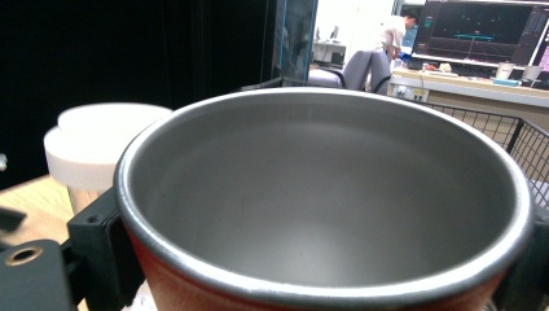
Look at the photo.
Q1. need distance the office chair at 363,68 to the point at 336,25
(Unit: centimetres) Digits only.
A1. 162

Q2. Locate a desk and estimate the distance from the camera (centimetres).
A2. 473,87, 135 centimeters

